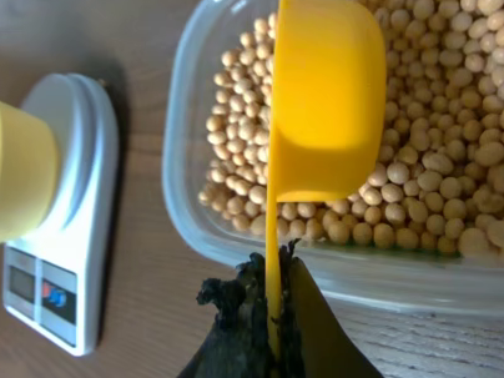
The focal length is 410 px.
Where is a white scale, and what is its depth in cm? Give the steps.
Location: (54, 265)
Edges: (46, 336), (75, 75)
Apparent size = √((75 − 46)² + (336 − 75)²) = 263 px
True size ≈ 21.6 cm
Distance = focal length × true size / apparent size = 410 × 21.6 / 263 = 33.7 cm
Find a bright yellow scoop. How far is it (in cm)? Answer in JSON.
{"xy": [328, 97], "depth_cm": 10.4}
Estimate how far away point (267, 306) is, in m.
0.078
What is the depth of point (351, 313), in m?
0.187
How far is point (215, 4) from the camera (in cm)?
17.0
